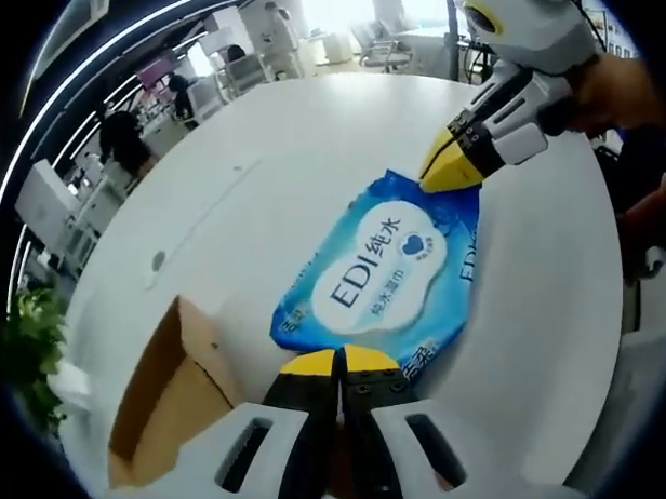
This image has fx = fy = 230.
The white table seen at <310, 140> is it farther from camera than the blue wet-wipe pack seen at <386, 275>? (yes/no) Yes.
i need the depth for the surface at <200, 412> 14.7cm.
Which is nearer in depth, the open cardboard shoe box seen at <175, 405> or the surface at <447, 340>? The surface at <447, 340>.
From the camera, how far is the surface at <176, 117>? 184.5cm.
How far would I have to move to get from the open cardboard shoe box seen at <175, 405> to the white table seen at <310, 140> in a straight line? 40.9cm.
Please compute the straight-line distance between the surface at <176, 117> and the blue wet-wipe pack seen at <386, 275>. 294.7cm.
The surface at <330, 300> vs the surface at <364, 88>, which is nearer the lens? The surface at <330, 300>.
Tell me how far into the scene the surface at <208, 228> sits, measured from the camera. 29.5cm.
